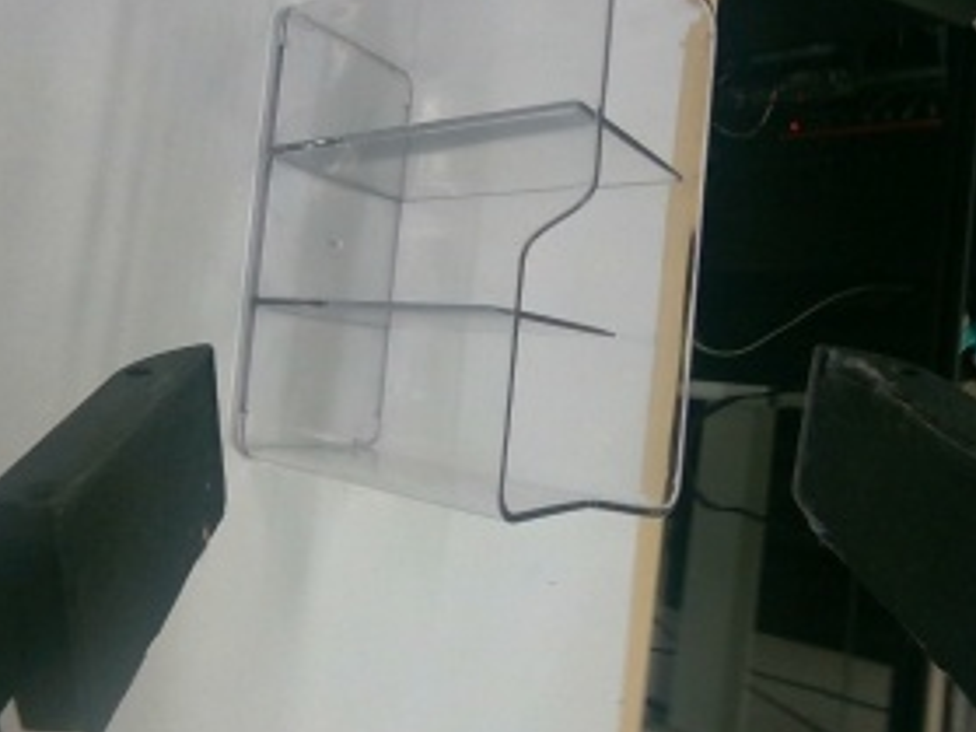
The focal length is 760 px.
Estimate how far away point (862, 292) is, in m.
1.470
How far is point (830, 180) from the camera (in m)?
1.543
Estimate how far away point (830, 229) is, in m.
1.526
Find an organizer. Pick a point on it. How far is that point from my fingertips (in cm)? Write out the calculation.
Where the fingertips would meet: pixel (499, 386), depth ≈ 11.2 cm
Organizer: pixel (460, 225), depth ≈ 16.5 cm
Ahead = object depth - fingertip depth = 16.5 - 11.2 = 5.3 cm
Right of the fingertips ≈ -0.4 cm
Down from the fingertips ≈ -3.2 cm
Total distance = √(ahead² + right² + down²) = √(5.3² + (-0.4)² + (-3.2)²) = 6.2 cm
